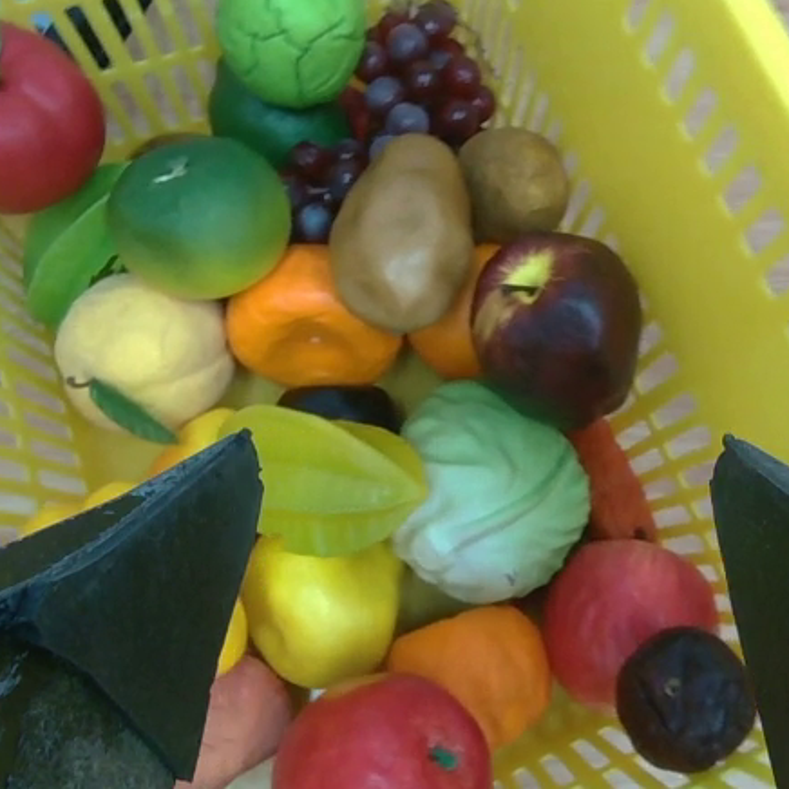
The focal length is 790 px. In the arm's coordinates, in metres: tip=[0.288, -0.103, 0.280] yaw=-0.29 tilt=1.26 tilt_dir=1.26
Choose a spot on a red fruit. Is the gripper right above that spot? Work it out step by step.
Red fruit: at (630, 590)
Going straight down, the gripper lands at: (449, 563)
Gap right in the picture ~ 0.076 m
Gap up in the picture ~ -0.009 m
Picture right, in the arm's axes = (cos(yaw), sin(yaw)) = (cos(-0.29), sin(-0.29)) = (0.958, -0.286)
Picture up, in the arm's axes = (-sin(yaw), cos(yaw)) = (0.286, 0.958)
Move = gap right * picture right + gap up * picture up = 0.076 * (0.958, -0.286) + (-0.009) * (0.286, 0.958) = (0.070, -0.030) m
Target = tip + move = (0.288, -0.103) + (0.070, -0.030) = (0.358, -0.133) m
Distance to move = sqrt(0.070**2 + (-0.030)**2) = 0.076 m
Lined up (within 0.02 m)? 0.076 >= 0.02, so no
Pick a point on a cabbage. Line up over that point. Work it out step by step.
Cabbage: at (487, 536)
Going straight down, the gripper lands at: (449, 563)
Gap right in the picture ~ 0.015 m
Gap up in the picture ~ 0.011 m
Picture right, in the arm's axes = (cos(yaw), sin(yaw)) = (cos(-0.29), sin(-0.29)) = (0.958, -0.286)
Picture up, in the arm's axes = (-sin(yaw), cos(yaw)) = (0.286, 0.958)
Move = gap right * picture right + gap up * picture up = 0.015 * (0.958, -0.286) + 0.011 * (0.286, 0.958) = (0.018, 0.006) m
Target = tip + move = (0.288, -0.103) + (0.018, 0.006) = (0.306, -0.097) m
Distance to move = sqrt(0.018**2 + 0.006**2) = 0.019 m
Lined up to begin with (within 0.02 m)? 0.019 < 0.02, so yes
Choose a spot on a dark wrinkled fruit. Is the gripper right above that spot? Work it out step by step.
Dark wrinkled fruit: at (684, 703)
Going straight down, the gripper lands at: (449, 563)
Gap right in the picture ~ 0.082 m
Gap up in the picture ~ -0.051 m
Picture right, in the arm's axes = (cos(yaw), sin(yaw)) = (cos(-0.29), sin(-0.29)) = (0.958, -0.286)
Picture up, in the arm's axes = (-sin(yaw), cos(yaw)) = (0.286, 0.958)
Move = gap right * picture right + gap up * picture up = 0.082 * (0.958, -0.286) + (-0.051) * (0.286, 0.958) = (0.064, -0.072) m
Target = tip + move = (0.288, -0.103) + (0.064, -0.072) = (0.352, -0.175) m
Distance to move = sqrt(0.064**2 + (-0.072)**2) = 0.096 m
Lined up (within 0.02 m)? 0.096 >= 0.02, so no
